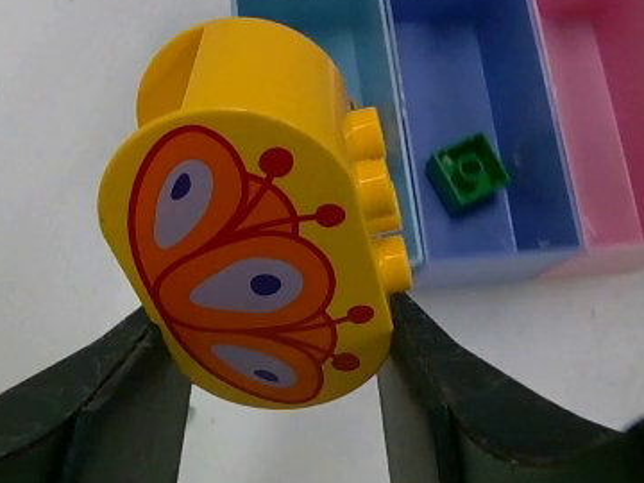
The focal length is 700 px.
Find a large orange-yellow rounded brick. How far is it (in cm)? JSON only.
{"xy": [251, 253], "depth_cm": 10.5}
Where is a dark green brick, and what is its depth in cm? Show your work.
Position in the image: (469, 172)
Edges: (437, 191), (498, 157)
Span in the image = √((498 − 437)² + (191 − 157)²) = 70 px
Actual span ≈ 3.7 cm
Depth = focal length × actual span / span in the image = 700 × 3.7 / 70 = 37.0 cm
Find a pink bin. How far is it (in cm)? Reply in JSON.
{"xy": [618, 111], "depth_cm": 40.5}
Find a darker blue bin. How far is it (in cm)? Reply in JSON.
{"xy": [448, 56], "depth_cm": 41.1}
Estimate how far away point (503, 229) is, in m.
0.383
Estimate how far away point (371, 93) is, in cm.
37.6
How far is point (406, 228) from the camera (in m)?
0.317
